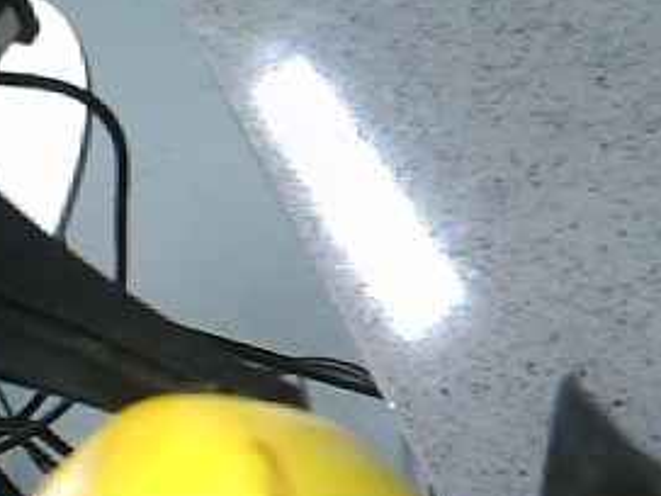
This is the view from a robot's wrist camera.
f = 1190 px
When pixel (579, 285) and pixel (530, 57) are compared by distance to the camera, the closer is pixel (579, 285).
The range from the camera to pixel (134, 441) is 10.6 centimeters.
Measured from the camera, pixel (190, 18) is 61.3 centimeters away.
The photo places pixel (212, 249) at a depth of 159.6 centimeters.
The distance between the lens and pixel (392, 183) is 47.4 centimeters.
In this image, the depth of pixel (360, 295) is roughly 45.4 centimeters.
